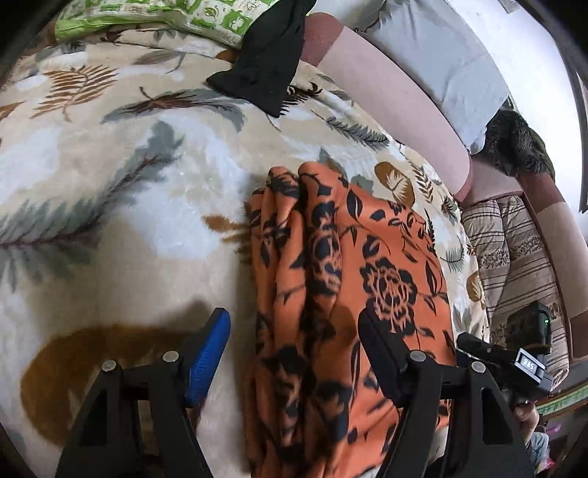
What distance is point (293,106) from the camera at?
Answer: It's about 315 mm away.
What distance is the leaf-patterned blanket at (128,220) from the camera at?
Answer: It's about 101 mm away.
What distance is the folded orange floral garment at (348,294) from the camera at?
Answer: It's about 132 mm away.
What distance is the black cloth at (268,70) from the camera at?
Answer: It's about 265 mm away.
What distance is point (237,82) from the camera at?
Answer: It's about 240 mm away.
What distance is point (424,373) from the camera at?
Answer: It's about 62 mm away.
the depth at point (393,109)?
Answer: Somewhere near 454 mm.
